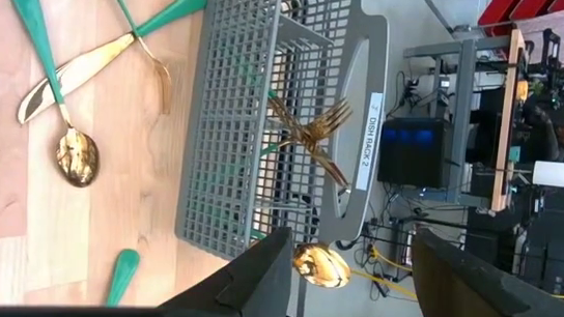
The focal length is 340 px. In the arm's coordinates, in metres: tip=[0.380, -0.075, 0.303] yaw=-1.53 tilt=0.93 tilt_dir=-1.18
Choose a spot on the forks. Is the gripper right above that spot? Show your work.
Forks: pixel (311, 131)
Where the gripper would land: (63, 182)
Gap right in the picture ≈ 0.202 m
Gap up in the picture ≈ 0.053 m
Picture right, in the arm's axes = (cos(yaw), sin(yaw)) = (cos(-1.53), sin(-1.53)) = (0.041, -0.999)
Picture up, in the arm's axes = (-sin(yaw), cos(yaw)) = (0.999, 0.041)
Move = gap right × picture right + gap up × picture up = 0.202 × (0.041, -0.999) + 0.053 × (0.999, 0.041) = (0.061, -0.200) m
Target = tip + move = (0.380, -0.075) + (0.061, -0.200) = (0.441, -0.275) m
Length of the move = √(0.061² + (-0.200)²) = 0.209 m
Lined up (within 0.02 m)? 0.209 ≥ 0.02, so no
